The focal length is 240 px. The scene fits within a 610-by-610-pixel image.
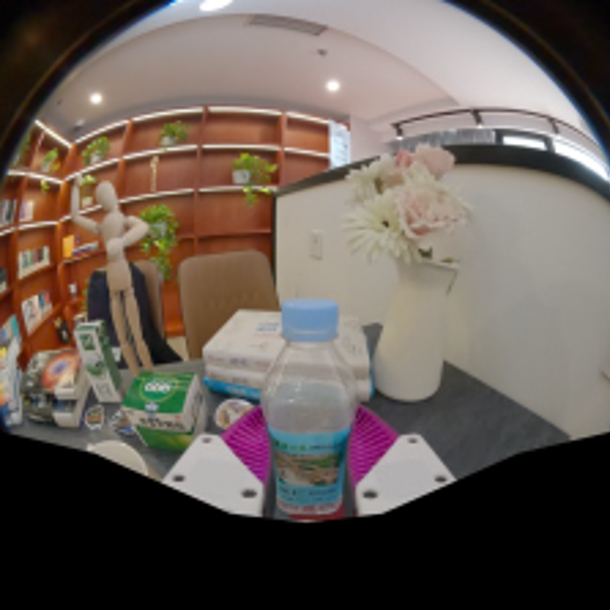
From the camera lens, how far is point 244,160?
1749mm

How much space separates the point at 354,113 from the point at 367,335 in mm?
2648

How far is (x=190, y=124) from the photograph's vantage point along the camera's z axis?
1.583 metres

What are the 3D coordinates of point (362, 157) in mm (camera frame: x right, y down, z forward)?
(628, -1631, 2217)

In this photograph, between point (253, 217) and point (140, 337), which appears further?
point (253, 217)

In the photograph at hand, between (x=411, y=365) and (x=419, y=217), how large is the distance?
19.9 cm

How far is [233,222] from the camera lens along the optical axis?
2.082m

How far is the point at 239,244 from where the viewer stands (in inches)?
85.92

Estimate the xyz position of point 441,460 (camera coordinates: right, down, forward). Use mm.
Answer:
(163, 187, 202)

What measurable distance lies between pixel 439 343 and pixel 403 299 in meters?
0.084

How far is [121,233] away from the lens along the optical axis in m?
0.226

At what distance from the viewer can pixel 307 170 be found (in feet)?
7.321

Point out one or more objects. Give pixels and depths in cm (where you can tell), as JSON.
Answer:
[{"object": "tissue pack", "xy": [253, 348], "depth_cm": 31.7}, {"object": "grey table", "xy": [507, 417]}, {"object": "chair", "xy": [225, 283], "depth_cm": 90.0}, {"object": "clear plastic water bottle", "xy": [310, 411]}]

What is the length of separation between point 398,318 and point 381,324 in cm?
30.0

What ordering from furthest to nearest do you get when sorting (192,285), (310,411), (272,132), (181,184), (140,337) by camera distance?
(272,132)
(181,184)
(192,285)
(140,337)
(310,411)

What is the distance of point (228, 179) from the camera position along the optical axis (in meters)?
1.950

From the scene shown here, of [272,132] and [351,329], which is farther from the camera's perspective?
[272,132]

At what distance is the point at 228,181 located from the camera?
1.958 m
